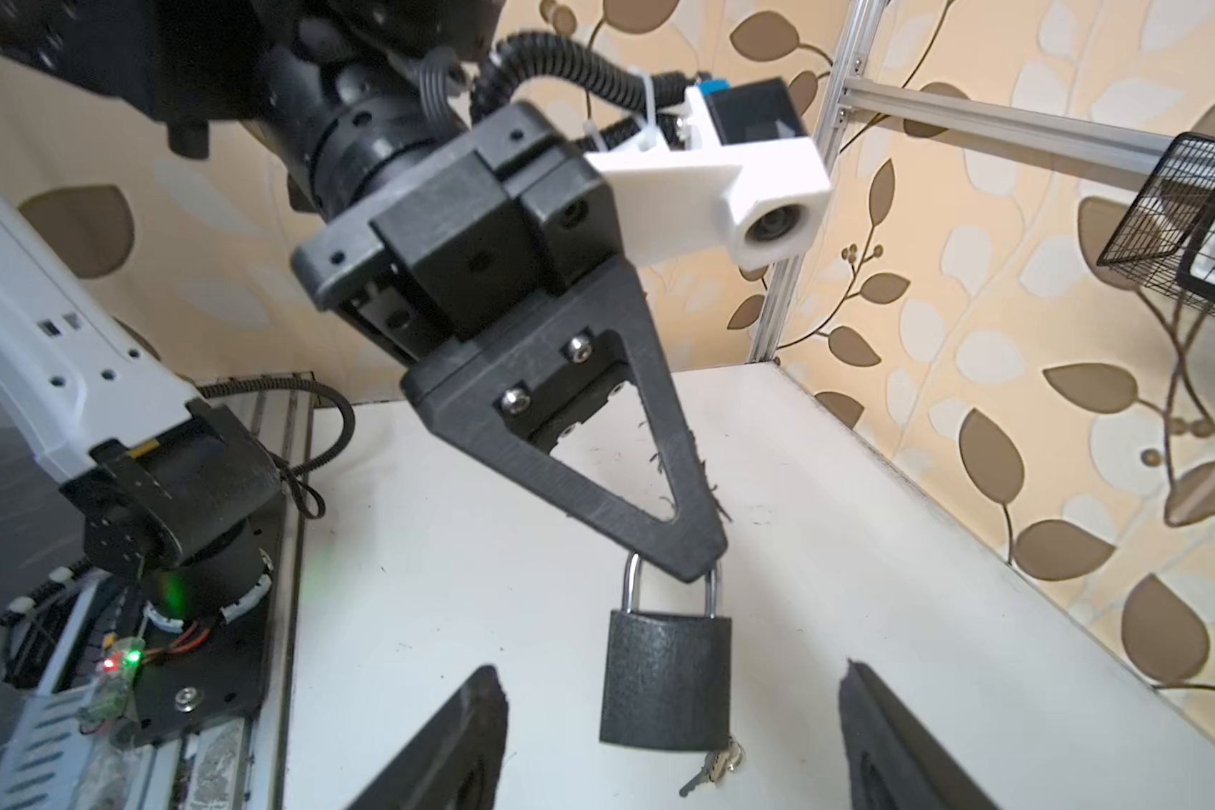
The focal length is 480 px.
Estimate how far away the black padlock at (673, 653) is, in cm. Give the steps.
Physical span: about 3.1 cm
Edges: (607, 648), (730, 658)
Span in the image = sqrt((730 - 607)^2 + (658 - 648)^2) = 123 px
Depth = focal length * physical span / span in the image = 480 * 3.1 / 123 = 12.1 cm
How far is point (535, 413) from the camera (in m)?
0.13
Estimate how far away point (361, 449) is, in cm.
52.7
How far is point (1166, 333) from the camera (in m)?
0.47
